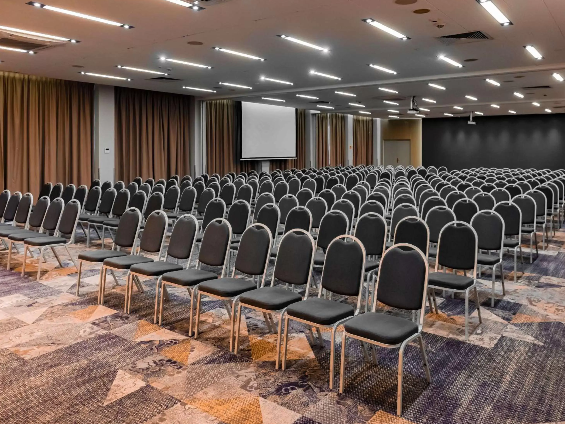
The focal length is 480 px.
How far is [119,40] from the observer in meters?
8.32

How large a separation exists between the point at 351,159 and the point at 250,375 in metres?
24.0

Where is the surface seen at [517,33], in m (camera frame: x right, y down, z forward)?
(3.93, -2.97, 8.06)

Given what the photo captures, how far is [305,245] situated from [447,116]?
25.7 metres

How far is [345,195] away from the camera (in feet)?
27.0

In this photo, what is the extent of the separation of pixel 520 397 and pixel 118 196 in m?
7.24

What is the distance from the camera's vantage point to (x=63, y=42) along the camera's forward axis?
8465 millimetres

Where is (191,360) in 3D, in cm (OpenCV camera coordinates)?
(-74, 120, 389)

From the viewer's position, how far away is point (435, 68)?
11.3 metres

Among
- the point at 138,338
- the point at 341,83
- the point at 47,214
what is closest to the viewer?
the point at 138,338

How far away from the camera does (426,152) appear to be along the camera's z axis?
96.4 feet

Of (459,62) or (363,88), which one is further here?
(363,88)

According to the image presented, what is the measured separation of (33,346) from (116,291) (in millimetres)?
1630

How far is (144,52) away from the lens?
931 centimetres

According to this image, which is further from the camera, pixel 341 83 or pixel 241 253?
pixel 341 83

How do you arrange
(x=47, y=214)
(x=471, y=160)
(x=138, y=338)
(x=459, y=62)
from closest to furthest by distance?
(x=138, y=338) < (x=47, y=214) < (x=459, y=62) < (x=471, y=160)

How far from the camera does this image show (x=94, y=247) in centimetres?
847

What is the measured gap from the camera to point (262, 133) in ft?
65.5

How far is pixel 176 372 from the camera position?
3.68 metres

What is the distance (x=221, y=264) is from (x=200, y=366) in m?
1.21

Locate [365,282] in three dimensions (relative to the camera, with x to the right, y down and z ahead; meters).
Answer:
(1.03, 0.88, 6.04)

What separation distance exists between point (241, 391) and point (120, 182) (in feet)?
29.2

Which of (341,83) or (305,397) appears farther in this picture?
(341,83)
